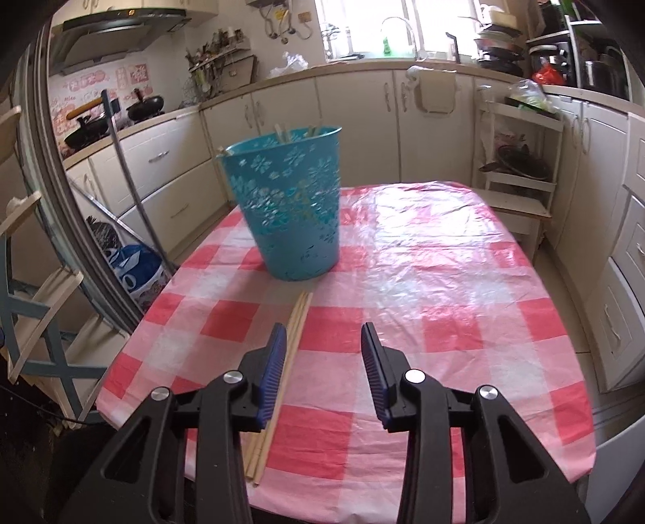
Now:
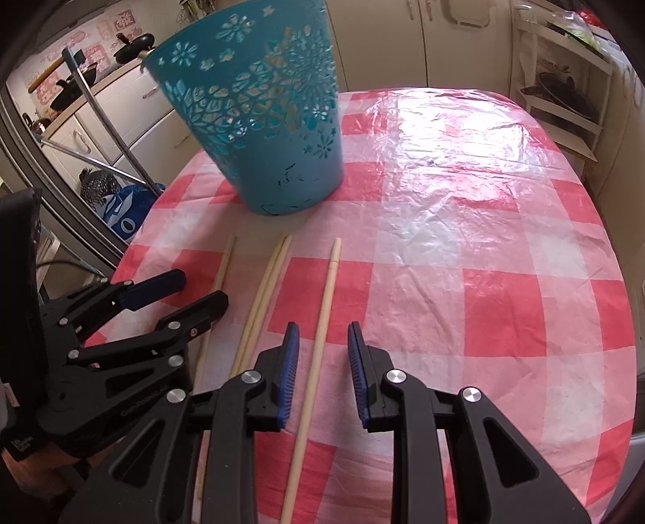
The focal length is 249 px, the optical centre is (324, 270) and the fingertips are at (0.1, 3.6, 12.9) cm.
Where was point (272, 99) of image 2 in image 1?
[307, 203]
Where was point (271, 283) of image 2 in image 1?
[297, 322]
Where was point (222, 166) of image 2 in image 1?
[261, 242]
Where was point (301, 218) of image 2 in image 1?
[313, 282]
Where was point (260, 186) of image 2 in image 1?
[289, 259]
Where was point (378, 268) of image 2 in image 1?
[366, 310]
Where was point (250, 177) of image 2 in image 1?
[283, 252]
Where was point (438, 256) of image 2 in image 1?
[404, 301]
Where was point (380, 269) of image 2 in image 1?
[368, 311]
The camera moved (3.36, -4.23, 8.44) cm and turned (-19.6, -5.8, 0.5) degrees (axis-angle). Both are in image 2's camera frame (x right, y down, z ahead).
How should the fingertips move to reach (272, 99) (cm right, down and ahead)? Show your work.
Match in image 1: (307, 203)
Lens distortion: too large to triangulate
Depth by eye: about 11.2 cm
Right of the camera: about -2.9 cm
Down from the camera: about -9.5 cm
Offset = (right, down, depth) - fingertips = (-2.9, -9.5, 11.2) - (0.1, 3.6, 12.9) = (-3.0, -13.1, -1.7) cm
Between the fingers? no
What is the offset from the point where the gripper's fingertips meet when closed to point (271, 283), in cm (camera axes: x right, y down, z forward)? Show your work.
Match in image 1: (297, 322)
Lens distortion: small
Corrected for the turn = (297, 322) rotated by (19.6, 5.8, -0.5) degrees = (323, 236)
Shift in x = 323 - 271 = 52 px
Pixels from centre = 323 - 324 = -1 px
Depth = (focal length * move right - pixels from centre * move ahead) / shift = (249 * 3.36 - (-1) * 8.44) / 52 = (836.64 - (-8.44)) / 52 = 845.08 / 52 = 16.3 cm
Right of the camera = (x - centre x) * depth / focal length = (271 - 324) * 16.3 / 249 = -3.5 cm
Down from the camera = (y - centre y) * depth / focal length = (283 - 270) * 16.3 / 249 = 0.9 cm
Offset = (right, down, depth) - fingertips = (-3.5, 0.9, 16.3) - (0.1, 3.6, 12.9) = (-3.6, -2.7, 3.4) cm
Between the fingers? no
